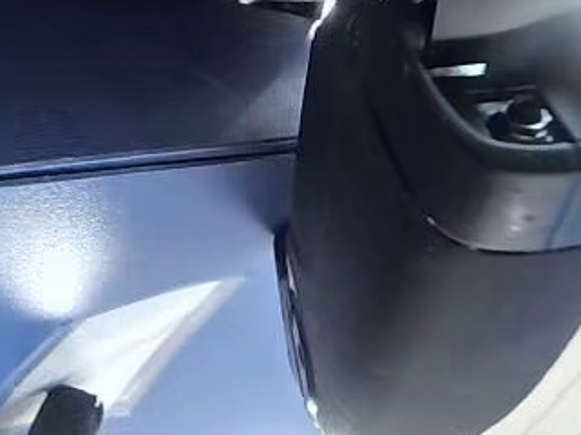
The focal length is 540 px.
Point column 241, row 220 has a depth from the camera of 0.092 m.
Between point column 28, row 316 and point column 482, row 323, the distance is 0.070 m.
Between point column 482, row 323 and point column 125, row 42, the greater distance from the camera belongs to point column 125, row 42.
